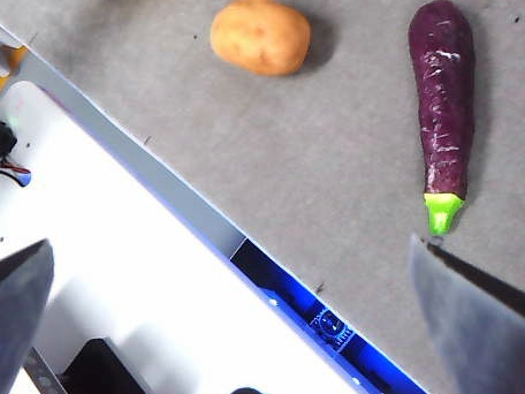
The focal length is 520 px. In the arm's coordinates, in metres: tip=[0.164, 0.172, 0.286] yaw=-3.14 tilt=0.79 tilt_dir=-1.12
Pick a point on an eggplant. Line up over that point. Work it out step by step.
Eggplant: pixel (443, 101)
Spot straight below the gripper: (389, 302)
Offset right in the image ≈ 0.053 m
Offset up in the image ≈ 0.132 m
Image right, in the arm's axes = (cos(yaw), sin(yaw)) = (cos(-3.14), sin(-3.14)) = (-1.000, -0.002)
Image up, in the arm's axes = (-sin(yaw), cos(yaw)) = (0.002, -1.000)
Move = offset right × image right + offset up × image up = 0.053 × (-1.000, -0.002) + 0.132 × (0.002, -1.000) = (-0.053, -0.132) m
Goal = tip + move = (0.164, 0.172) + (-0.053, -0.132) = (0.111, 0.040) m
Length of the move = √((-0.053)² + (-0.132)²) = 0.142 m
Already lined up (within 0.02 m)? 0.142 ≥ 0.02, so no
